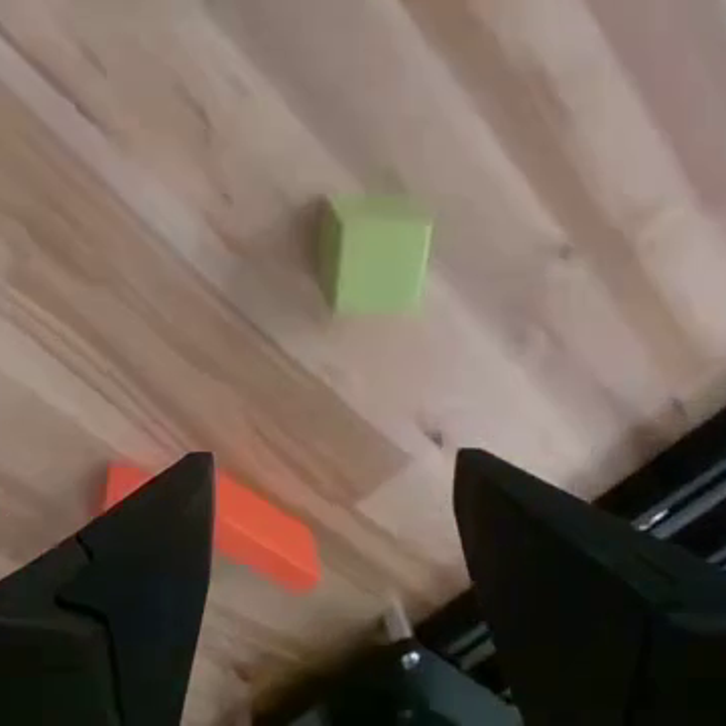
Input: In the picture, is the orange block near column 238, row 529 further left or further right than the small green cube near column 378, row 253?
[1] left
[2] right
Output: [1]
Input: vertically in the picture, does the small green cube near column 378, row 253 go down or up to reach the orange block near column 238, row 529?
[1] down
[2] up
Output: [1]
